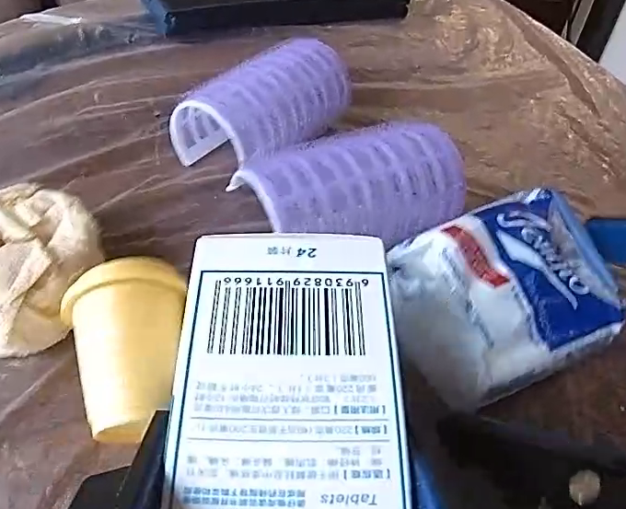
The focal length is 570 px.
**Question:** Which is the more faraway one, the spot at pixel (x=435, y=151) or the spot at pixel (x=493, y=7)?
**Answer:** spot at pixel (x=493, y=7)

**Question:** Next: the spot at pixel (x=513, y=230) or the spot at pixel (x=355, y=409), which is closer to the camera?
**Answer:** spot at pixel (x=355, y=409)

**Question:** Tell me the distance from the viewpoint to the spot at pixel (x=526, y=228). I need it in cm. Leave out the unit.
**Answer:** 17.4

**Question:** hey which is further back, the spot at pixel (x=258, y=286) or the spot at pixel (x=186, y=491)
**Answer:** spot at pixel (x=258, y=286)

